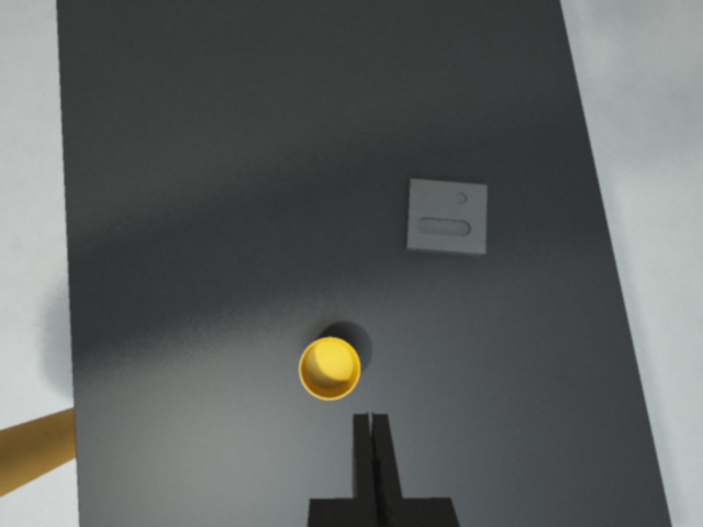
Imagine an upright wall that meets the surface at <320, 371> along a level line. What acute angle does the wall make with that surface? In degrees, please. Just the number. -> 90
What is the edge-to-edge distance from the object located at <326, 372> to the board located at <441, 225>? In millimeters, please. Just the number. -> 113
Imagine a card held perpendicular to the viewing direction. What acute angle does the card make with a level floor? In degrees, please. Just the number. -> 9
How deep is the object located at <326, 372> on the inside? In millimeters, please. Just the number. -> 36
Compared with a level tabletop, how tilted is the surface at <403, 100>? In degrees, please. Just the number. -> 0
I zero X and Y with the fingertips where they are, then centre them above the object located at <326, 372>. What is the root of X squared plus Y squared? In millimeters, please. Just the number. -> 9
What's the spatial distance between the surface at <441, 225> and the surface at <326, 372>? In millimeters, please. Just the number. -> 188
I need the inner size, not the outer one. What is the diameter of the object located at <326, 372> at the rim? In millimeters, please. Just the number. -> 53
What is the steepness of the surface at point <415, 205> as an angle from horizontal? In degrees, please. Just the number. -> 1
